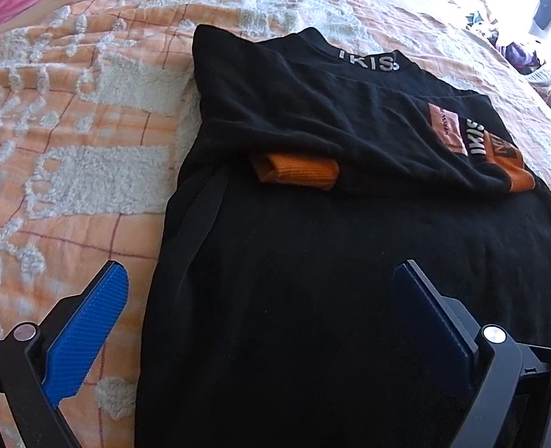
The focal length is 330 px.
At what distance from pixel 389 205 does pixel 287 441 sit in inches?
6.58

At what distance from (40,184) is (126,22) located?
23.4cm

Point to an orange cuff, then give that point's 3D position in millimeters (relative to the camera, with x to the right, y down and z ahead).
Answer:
(296, 171), at (13, -33, 204)

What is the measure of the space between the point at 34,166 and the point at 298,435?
246 mm

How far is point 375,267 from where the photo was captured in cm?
18.9

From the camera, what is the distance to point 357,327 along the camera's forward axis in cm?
17.0

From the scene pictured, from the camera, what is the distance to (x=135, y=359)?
148 mm

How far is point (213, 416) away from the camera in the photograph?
137mm

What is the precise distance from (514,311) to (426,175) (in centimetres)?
13.5

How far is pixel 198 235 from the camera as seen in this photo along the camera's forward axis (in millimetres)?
170

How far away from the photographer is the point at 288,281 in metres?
0.173

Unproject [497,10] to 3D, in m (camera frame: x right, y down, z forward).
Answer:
(1.323, -1.152, 1.248)

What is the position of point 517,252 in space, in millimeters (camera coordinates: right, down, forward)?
(211, 33, 227)

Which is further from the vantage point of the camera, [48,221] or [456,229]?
[456,229]

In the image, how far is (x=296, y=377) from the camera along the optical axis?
6.03 inches

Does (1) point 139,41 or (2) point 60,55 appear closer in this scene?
(2) point 60,55

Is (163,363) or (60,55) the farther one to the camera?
(60,55)

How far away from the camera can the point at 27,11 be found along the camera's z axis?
1.108 feet
